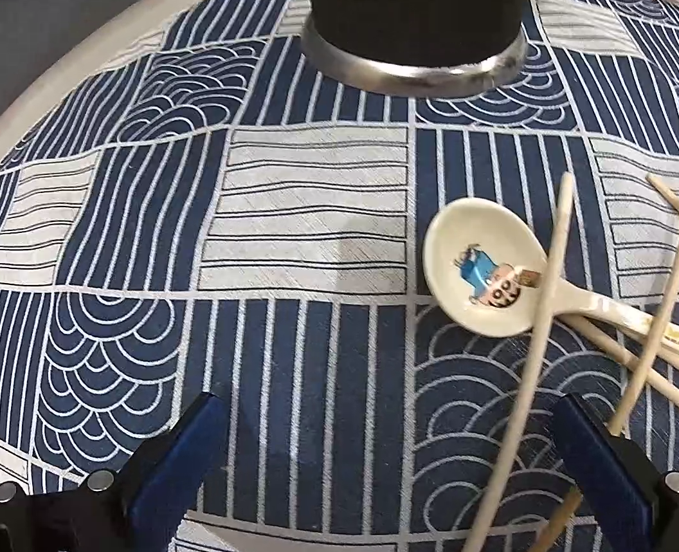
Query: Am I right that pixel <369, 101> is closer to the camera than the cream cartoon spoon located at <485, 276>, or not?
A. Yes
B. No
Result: B.
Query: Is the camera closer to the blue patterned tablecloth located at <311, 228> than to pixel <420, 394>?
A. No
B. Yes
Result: A.
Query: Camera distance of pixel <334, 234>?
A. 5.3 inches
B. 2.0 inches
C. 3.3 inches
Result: A.
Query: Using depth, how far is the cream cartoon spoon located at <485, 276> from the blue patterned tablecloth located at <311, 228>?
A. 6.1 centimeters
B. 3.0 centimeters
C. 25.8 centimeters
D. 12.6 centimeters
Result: A.
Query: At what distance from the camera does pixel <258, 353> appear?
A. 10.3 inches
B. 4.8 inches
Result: B.
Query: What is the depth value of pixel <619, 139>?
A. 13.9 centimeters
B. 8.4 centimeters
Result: A.
